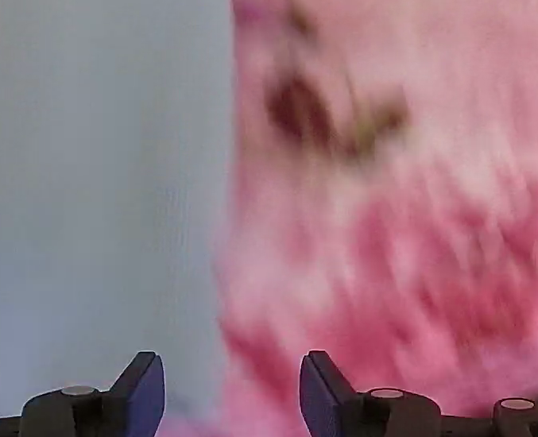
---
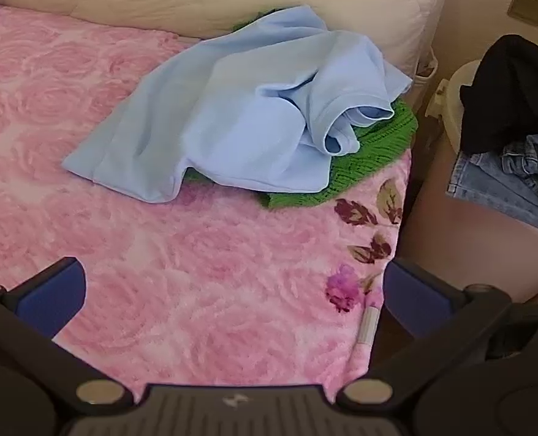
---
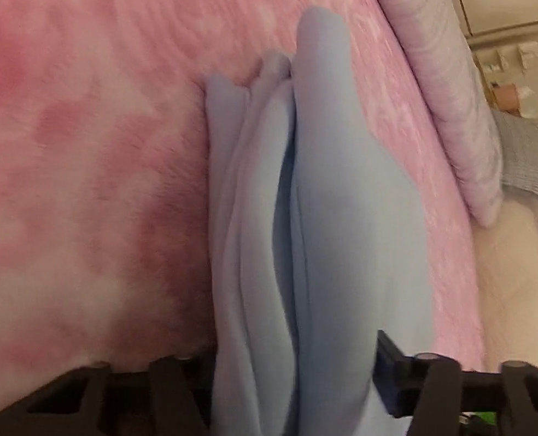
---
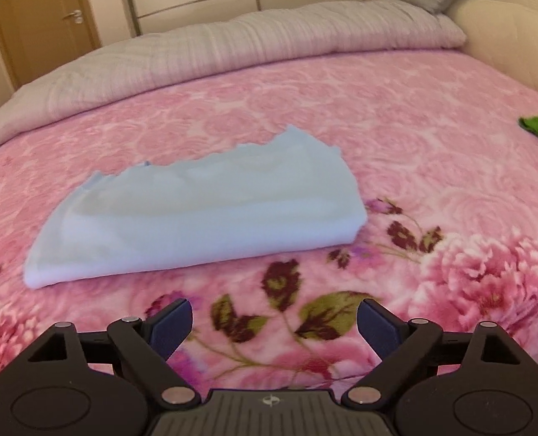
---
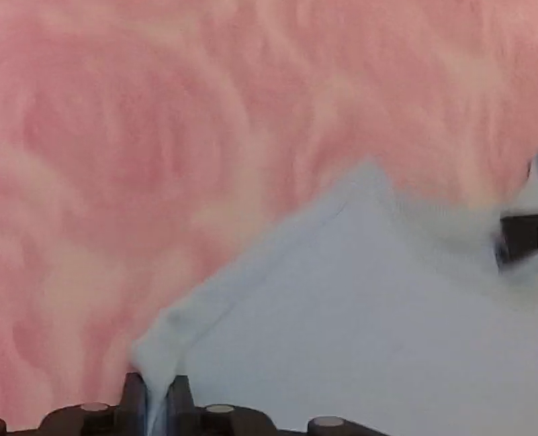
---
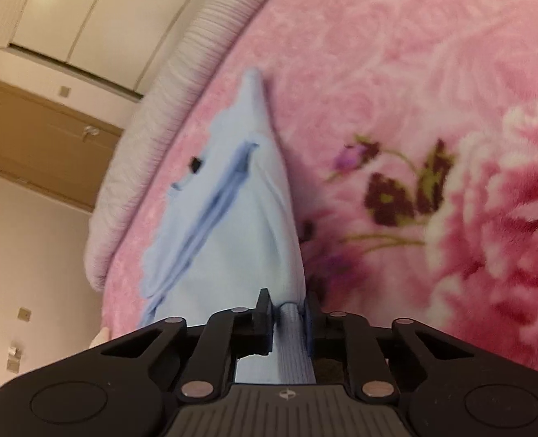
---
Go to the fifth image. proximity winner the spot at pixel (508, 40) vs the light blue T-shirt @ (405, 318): the light blue T-shirt @ (405, 318)
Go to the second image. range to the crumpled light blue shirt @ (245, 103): 55.4 centimetres
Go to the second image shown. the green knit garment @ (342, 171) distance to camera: 62.0 centimetres
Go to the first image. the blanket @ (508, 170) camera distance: 26.9 centimetres
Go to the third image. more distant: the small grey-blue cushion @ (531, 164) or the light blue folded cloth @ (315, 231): the small grey-blue cushion
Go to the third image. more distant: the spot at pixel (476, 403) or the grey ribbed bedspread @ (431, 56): the grey ribbed bedspread @ (431, 56)
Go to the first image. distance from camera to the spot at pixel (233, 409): 22.6 centimetres
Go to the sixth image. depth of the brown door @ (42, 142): 202.9 centimetres
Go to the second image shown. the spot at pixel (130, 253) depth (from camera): 54.6 centimetres
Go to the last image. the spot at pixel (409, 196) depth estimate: 16.6 centimetres
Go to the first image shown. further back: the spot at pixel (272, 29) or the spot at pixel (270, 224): the spot at pixel (272, 29)
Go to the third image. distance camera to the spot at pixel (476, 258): 130.1 centimetres
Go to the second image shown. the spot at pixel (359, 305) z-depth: 53.8 centimetres
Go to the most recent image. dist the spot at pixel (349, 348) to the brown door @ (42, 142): 287.4 centimetres
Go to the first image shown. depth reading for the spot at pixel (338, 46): 29.2 centimetres
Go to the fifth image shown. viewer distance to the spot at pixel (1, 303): 16.3 centimetres
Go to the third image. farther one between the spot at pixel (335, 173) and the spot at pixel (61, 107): the spot at pixel (335, 173)
